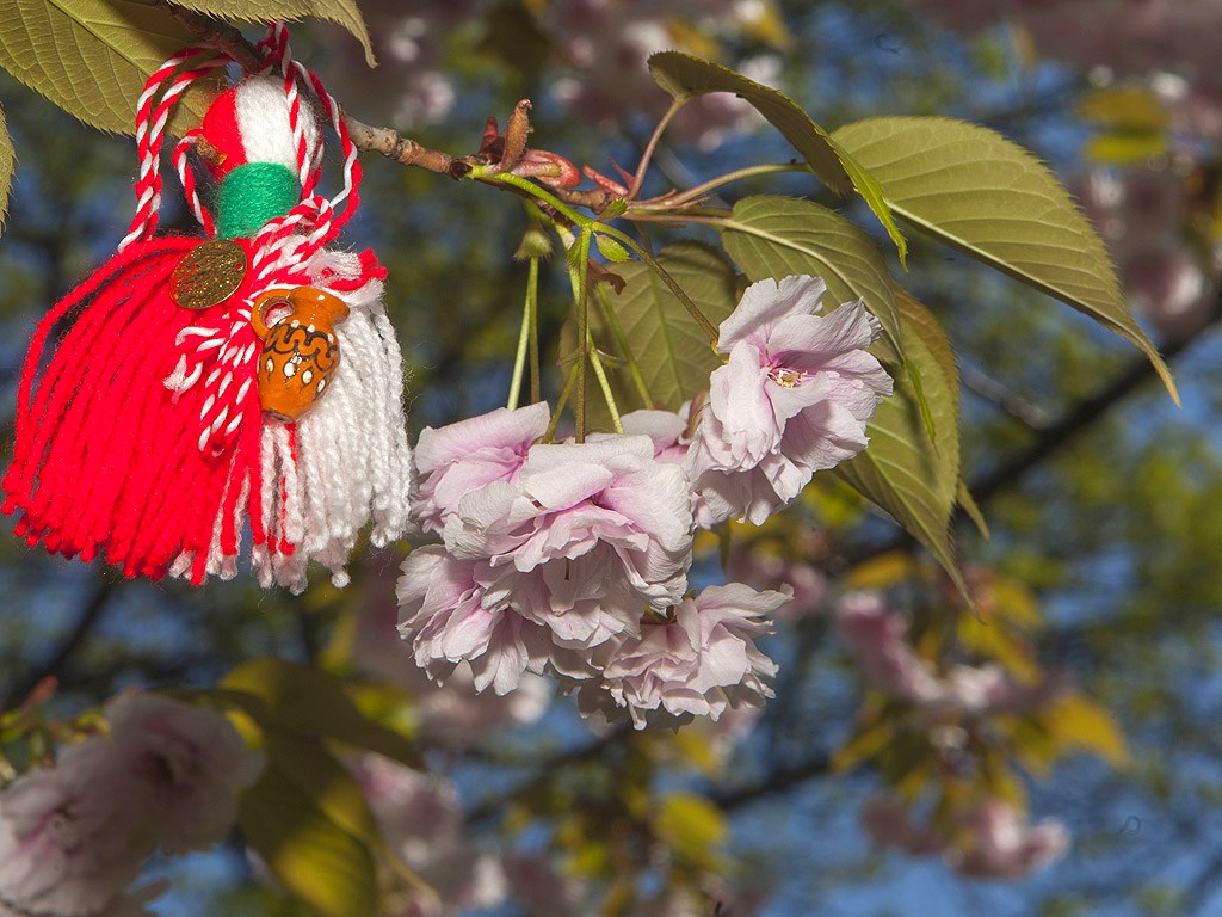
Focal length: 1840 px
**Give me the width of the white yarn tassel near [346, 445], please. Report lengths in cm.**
2.5 cm or so.

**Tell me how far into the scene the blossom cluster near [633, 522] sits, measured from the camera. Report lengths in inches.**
12.0 in.

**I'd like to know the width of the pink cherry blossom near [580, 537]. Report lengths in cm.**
Approximately 4.1 cm.

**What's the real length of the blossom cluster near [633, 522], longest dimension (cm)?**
It comes to about 9.7 cm.

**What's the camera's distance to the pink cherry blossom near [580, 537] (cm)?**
The depth is 30.2 cm.

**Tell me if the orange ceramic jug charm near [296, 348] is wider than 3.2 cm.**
no

